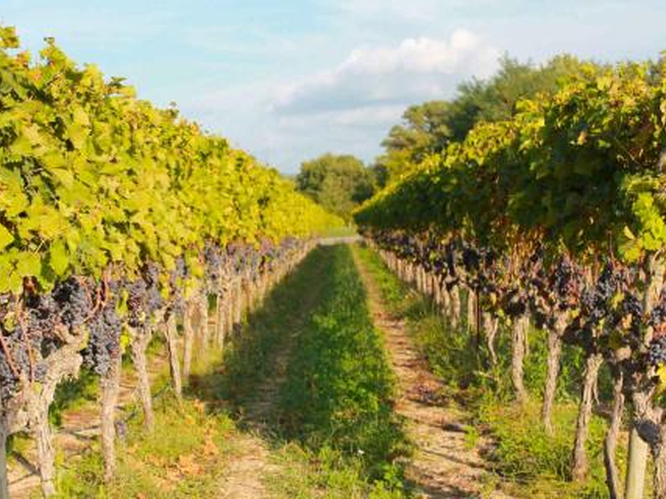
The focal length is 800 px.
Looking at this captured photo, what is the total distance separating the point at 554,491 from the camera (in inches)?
284

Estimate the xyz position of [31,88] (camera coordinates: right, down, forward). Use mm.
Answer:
(-1619, -870, 4193)

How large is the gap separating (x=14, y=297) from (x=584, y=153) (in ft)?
13.5

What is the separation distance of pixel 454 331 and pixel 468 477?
6743 mm

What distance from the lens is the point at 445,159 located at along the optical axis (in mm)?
13786

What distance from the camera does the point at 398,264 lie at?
3038 cm

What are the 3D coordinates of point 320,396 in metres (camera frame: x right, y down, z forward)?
(-0.16, 1.86, 10.07)

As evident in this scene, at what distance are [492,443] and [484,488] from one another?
5.02ft

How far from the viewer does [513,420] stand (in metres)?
9.36

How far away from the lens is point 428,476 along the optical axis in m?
7.79

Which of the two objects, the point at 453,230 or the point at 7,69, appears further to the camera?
the point at 453,230

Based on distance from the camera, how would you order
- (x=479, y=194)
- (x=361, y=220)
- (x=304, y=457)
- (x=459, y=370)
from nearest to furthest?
(x=304, y=457), (x=479, y=194), (x=459, y=370), (x=361, y=220)

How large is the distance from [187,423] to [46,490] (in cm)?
355

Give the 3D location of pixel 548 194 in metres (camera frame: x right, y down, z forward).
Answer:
(1.63, -0.42, 6.19)

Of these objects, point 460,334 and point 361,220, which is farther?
point 361,220

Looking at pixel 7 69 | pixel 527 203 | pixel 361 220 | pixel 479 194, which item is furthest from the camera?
pixel 361 220

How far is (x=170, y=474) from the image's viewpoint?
305 inches

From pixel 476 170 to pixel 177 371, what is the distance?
4.63 metres

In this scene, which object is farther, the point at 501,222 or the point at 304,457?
the point at 501,222

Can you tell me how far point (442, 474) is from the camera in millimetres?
7851

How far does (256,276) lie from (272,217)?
1.74 m

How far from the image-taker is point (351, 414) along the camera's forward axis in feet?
30.7

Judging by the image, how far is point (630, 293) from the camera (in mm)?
5704
